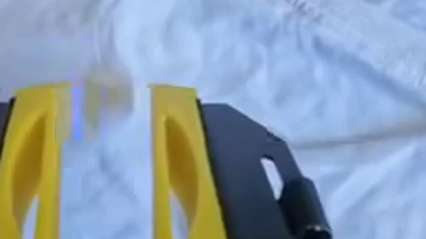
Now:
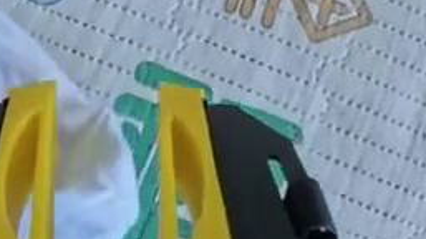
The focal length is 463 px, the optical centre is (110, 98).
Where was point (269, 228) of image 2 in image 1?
on the gripper
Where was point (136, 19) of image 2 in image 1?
out of view
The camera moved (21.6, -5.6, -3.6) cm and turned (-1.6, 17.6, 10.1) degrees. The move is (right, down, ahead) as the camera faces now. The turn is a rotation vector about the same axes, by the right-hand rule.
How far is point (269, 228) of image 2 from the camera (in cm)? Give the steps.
In image 1: it moves with the camera, so can't triangulate
Estimated depth ≈ 7.7 cm
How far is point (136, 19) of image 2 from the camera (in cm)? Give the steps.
In image 1: out of view, so can't triangulate
Estimated depth ≈ 22.0 cm
